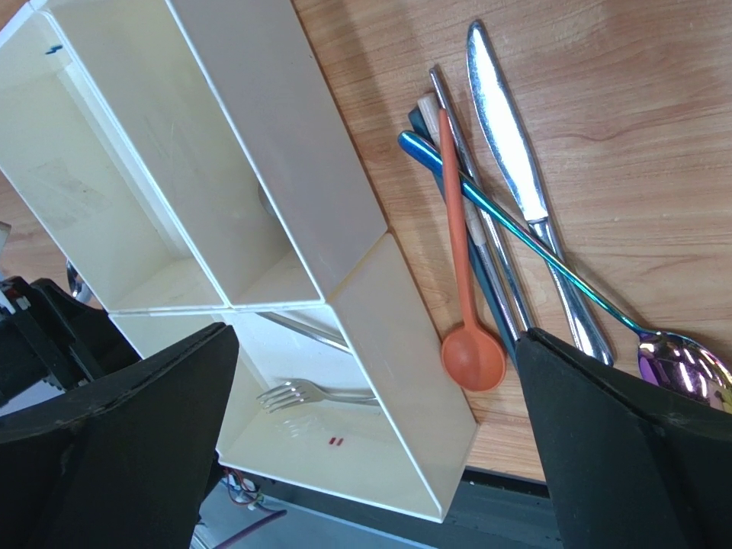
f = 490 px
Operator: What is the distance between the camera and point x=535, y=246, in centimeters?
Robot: around 23.7 cm
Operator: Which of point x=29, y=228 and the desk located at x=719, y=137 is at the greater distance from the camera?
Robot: point x=29, y=228
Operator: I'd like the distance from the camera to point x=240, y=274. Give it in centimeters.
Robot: around 27.8 cm
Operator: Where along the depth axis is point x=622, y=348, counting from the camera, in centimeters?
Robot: around 25.5 cm
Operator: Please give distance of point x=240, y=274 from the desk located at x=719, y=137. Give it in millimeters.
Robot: around 231 mm
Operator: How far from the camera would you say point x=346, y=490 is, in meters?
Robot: around 0.347 m
